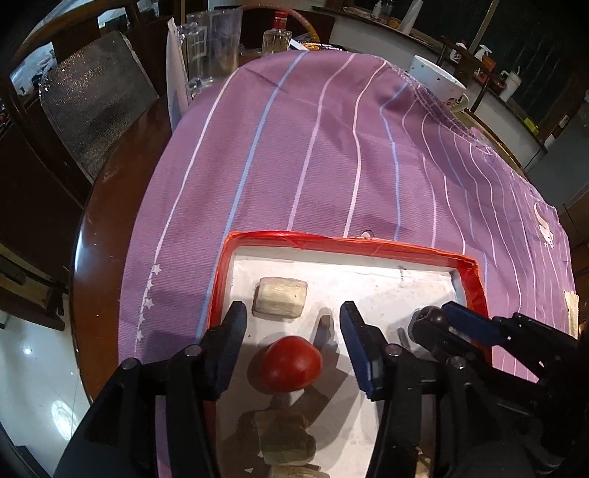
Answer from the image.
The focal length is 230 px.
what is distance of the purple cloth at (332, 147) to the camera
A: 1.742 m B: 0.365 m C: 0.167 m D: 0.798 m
C
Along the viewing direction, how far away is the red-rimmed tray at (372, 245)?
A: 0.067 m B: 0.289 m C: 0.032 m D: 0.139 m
D
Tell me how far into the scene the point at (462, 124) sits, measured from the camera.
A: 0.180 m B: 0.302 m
B
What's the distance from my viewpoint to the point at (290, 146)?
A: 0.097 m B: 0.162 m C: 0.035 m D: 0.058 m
B
